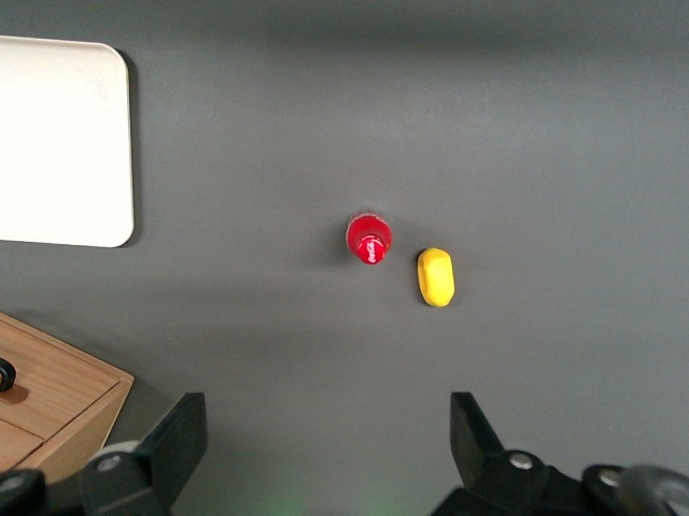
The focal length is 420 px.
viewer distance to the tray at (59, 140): 55.6cm
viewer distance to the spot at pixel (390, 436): 63.8cm
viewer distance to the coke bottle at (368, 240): 39.7cm
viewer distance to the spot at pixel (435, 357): 61.2cm
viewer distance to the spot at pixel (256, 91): 54.3cm
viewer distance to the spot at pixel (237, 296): 59.7cm
